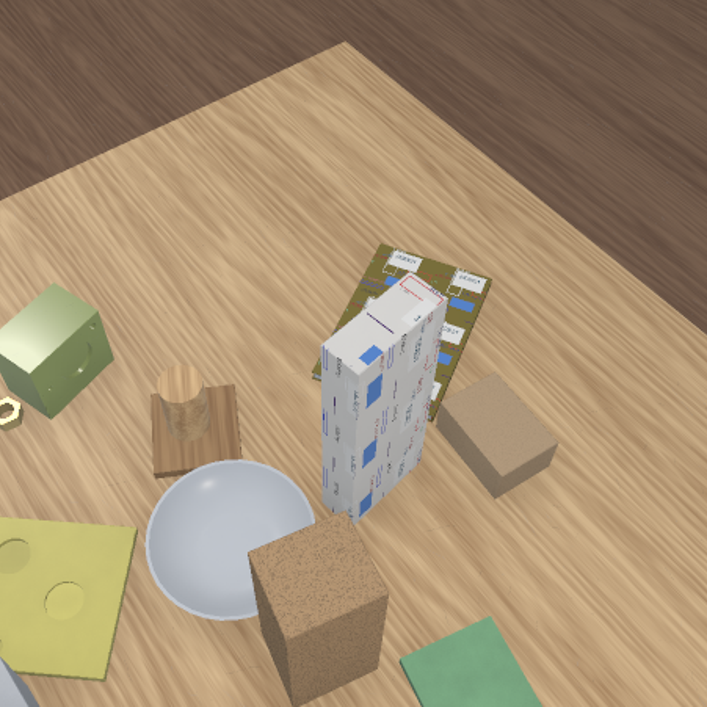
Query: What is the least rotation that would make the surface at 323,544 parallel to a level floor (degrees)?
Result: 0
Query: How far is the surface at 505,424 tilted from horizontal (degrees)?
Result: 0
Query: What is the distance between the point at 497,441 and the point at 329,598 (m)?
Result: 0.262
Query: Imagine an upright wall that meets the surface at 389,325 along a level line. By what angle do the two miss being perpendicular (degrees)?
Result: 0
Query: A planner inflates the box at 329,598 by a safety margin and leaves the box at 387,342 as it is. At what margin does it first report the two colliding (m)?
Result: 0.060
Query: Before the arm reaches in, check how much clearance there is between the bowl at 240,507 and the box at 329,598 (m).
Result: 0.006
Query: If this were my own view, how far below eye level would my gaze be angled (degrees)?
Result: 55
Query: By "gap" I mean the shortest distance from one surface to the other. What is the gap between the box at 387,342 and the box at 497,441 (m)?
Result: 0.034
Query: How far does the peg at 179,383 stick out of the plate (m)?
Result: 0.065
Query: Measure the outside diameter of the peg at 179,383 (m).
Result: 0.039
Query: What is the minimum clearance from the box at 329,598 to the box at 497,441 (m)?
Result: 0.160
